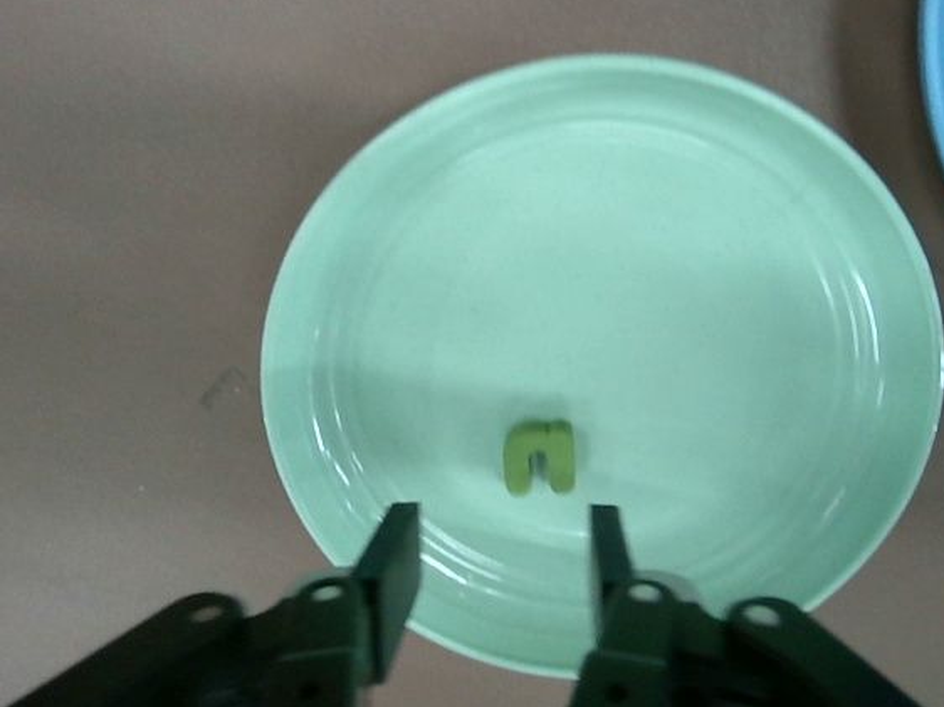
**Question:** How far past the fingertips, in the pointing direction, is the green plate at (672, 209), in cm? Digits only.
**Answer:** 3.7

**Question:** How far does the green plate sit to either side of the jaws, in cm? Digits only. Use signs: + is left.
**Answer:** -4.9

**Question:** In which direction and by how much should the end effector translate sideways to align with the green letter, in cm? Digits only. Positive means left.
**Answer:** -0.9

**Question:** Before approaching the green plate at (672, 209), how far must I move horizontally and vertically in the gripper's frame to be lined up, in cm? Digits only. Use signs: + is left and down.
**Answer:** [-4.9, -9.2]

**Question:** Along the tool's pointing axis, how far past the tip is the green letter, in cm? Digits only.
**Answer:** 4.6

